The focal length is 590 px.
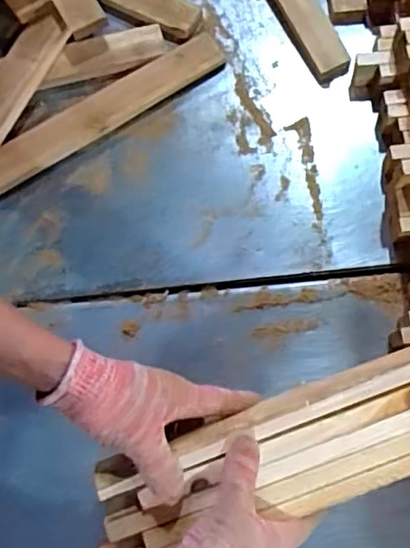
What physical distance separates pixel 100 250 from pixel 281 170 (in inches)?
9.95

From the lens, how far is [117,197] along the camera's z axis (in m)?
0.78

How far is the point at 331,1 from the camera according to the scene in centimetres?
80.4

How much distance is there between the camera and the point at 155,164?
788mm

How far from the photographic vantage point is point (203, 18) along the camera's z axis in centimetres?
81.5

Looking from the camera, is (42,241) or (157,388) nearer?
(157,388)

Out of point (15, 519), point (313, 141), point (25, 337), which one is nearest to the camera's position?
point (25, 337)

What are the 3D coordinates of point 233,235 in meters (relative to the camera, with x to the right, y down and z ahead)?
(0.037, -0.049, 0.747)

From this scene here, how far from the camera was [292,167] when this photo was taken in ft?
2.50

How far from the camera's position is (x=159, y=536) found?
0.52 meters

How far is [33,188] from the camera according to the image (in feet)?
2.58

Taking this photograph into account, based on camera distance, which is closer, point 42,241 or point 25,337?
point 25,337

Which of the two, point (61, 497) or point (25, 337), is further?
point (61, 497)

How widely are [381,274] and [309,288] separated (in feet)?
0.30

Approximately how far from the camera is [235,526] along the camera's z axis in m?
0.47

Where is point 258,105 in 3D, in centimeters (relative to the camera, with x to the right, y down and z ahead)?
(7.3, -22.8, 78.9)

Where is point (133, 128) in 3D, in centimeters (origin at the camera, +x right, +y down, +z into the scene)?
(-9.3, -19.4, 79.2)

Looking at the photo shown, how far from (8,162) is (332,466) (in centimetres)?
54.3

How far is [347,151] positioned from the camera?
2.530ft

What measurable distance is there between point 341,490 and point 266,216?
1.156 ft

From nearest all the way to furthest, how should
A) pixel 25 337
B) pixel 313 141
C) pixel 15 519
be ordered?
pixel 25 337 < pixel 15 519 < pixel 313 141

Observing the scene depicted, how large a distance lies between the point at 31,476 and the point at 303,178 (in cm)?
48.5

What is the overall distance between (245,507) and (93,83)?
580mm
